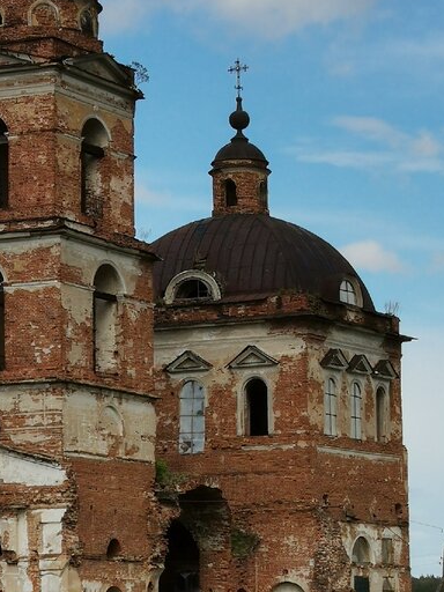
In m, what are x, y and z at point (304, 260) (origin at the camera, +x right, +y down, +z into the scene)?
(2.32, -0.99, 51.39)

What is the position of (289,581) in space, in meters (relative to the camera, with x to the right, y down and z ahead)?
(1.78, 7.48, 47.68)

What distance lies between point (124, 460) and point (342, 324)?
1030 cm

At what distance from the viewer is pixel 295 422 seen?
48.4 meters

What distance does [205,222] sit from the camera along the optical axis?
176 feet

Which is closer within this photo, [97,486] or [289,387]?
[97,486]

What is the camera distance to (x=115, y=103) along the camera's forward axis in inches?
1737

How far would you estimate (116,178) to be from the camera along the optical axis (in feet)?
145

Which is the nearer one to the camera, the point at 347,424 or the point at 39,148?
the point at 39,148

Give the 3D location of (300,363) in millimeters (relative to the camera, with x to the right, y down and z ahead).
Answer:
(2088, 1816, 48911)

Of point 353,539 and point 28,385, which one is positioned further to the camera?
point 353,539

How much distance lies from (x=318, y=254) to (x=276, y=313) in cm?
377

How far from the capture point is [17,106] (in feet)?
138

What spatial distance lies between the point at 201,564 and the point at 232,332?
6391 millimetres

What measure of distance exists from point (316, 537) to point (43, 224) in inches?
480

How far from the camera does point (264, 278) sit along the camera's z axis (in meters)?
50.6

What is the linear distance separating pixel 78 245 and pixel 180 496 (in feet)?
32.4

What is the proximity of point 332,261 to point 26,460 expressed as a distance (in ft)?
49.8

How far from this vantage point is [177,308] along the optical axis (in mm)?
50566

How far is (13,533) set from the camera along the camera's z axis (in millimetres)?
40146

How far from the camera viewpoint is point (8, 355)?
4101 cm
